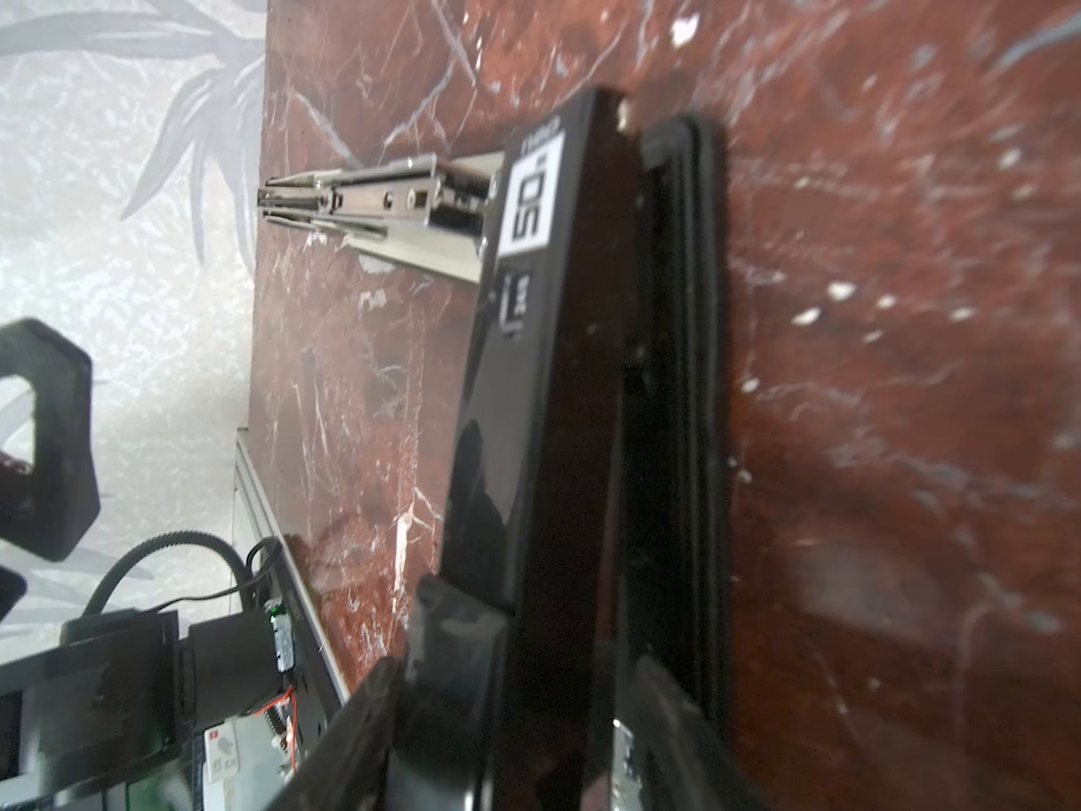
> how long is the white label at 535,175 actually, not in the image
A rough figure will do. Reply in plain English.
I'd put the white label at 535,175 at 19 mm.
